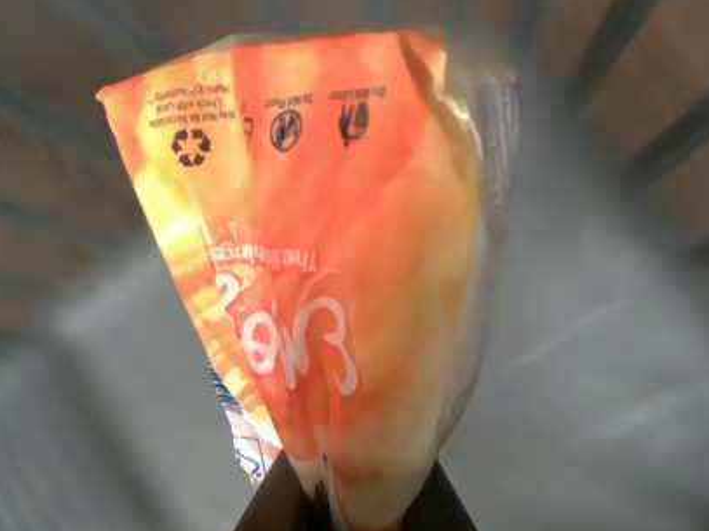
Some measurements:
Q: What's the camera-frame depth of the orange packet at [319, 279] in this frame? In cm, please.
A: about 7.4 cm
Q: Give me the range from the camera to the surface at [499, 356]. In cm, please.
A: about 21.8 cm
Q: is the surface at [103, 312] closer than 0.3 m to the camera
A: yes
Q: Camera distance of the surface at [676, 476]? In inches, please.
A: about 7.9 in
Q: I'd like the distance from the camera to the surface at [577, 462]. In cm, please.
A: about 21.0 cm
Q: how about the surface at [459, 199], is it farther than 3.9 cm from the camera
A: yes
